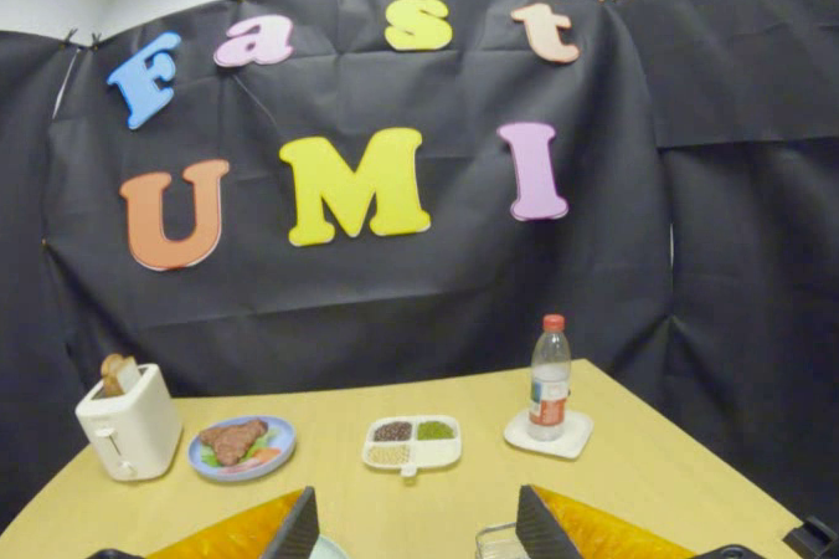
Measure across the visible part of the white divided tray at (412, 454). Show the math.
Actual size ≈ 15.9 cm
Opposite edges: (364, 446), (461, 446)
Apparent size = 461 - 364 = 97 px
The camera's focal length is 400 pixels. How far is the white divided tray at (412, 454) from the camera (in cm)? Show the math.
Distance from the camera = focal length × actual size / apparent size = 400 × 15.9 / 97 = 65.6 cm
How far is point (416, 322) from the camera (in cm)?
103.5
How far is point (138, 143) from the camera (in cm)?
76.1
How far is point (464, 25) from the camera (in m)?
0.823
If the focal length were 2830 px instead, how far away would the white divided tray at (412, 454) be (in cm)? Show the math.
Distance from the camera = focal length × actual size / apparent size = 2830 × 15.9 / 97 = 463.9 cm
